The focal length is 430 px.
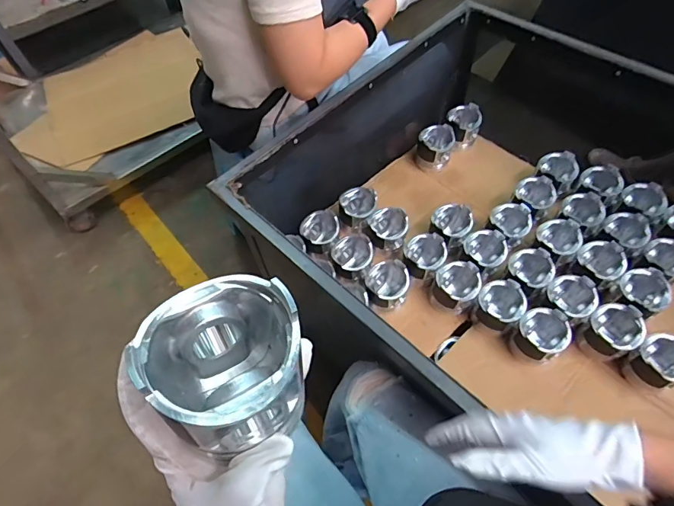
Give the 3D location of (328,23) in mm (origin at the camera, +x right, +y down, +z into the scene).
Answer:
(-15, -402, 750)

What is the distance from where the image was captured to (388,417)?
617mm

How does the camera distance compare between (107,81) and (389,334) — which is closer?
(389,334)

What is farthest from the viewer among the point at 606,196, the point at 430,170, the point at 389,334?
the point at 430,170

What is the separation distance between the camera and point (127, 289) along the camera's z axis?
137.9cm

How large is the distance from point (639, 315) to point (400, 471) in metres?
0.50

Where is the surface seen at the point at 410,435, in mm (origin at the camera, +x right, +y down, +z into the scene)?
(100, 251, 594)

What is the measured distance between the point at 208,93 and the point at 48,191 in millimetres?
731

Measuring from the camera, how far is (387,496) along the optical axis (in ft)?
1.92

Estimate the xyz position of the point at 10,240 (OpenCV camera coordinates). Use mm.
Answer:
(-1157, -44, 1469)

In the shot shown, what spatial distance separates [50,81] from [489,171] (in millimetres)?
1583

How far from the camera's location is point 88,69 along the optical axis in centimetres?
161.4

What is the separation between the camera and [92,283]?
4.627 feet

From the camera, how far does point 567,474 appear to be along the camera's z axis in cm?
34.7

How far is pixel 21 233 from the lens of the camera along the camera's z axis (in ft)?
4.84

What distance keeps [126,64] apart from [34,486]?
1473 mm

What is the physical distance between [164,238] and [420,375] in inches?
45.93

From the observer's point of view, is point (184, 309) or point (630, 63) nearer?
point (184, 309)

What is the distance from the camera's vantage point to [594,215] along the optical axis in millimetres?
885

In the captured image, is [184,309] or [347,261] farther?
[347,261]

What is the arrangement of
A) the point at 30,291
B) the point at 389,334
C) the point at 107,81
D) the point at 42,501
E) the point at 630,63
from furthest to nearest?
the point at 107,81
the point at 30,291
the point at 42,501
the point at 630,63
the point at 389,334

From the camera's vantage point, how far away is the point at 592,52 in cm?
86.4

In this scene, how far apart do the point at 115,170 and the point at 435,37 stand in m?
1.14
